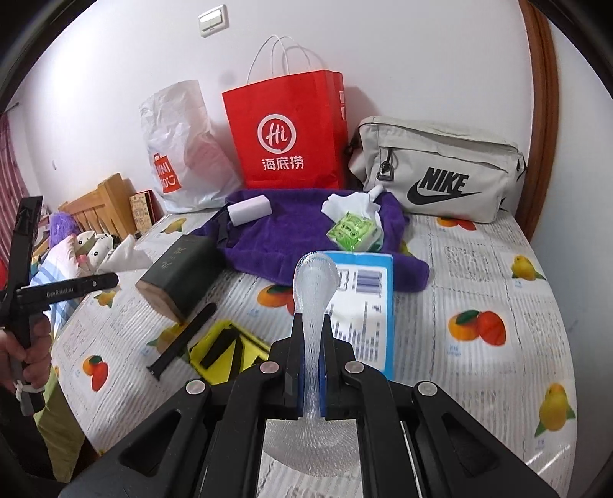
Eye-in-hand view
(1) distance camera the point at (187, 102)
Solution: 36.6 cm.
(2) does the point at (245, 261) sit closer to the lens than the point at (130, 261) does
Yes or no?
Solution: No.
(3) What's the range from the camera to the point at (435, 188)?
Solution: 37.0 cm.
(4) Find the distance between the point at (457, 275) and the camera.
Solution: 29.3 cm.
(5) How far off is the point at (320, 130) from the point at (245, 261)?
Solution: 27.5 cm.
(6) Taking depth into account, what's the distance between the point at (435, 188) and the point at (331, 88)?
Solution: 26.7 cm.
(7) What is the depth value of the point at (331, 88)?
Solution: 35.2 cm.
